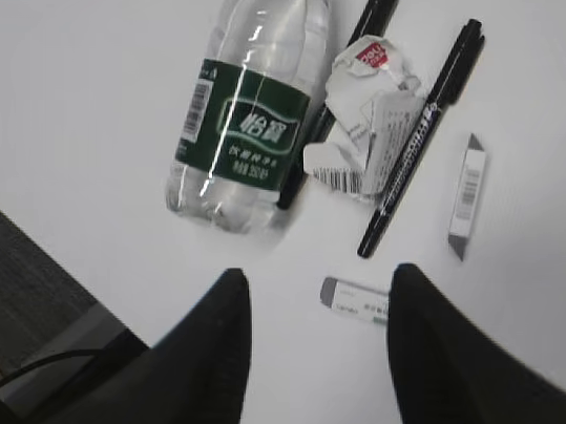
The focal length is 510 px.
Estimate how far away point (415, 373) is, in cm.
9.6
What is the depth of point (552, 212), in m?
0.272
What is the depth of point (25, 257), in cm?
125.2
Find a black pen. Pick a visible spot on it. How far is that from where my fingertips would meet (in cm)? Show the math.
Where the fingertips would meet: at (319, 305), depth ≈ 12.1 cm
Black pen: at (455, 72), depth ≈ 27.3 cm
Ahead = object depth - fingertip depth = 27.3 - 12.1 = 15.2 cm
Right of the fingertips ≈ 7.0 cm
Down from the fingertips ≈ -9.1 cm
Distance = √(ahead² + right² + down²) = √(15.2² + 7.0² + (-9.1)²) = 19.0 cm
